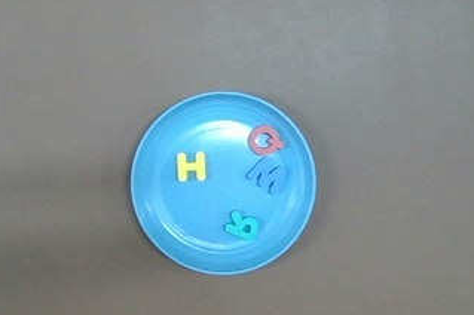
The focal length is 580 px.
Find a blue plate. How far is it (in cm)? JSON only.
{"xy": [167, 217], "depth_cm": 63.6}
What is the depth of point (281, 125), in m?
0.62
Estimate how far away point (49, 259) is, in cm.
64.9
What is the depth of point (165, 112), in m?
0.63
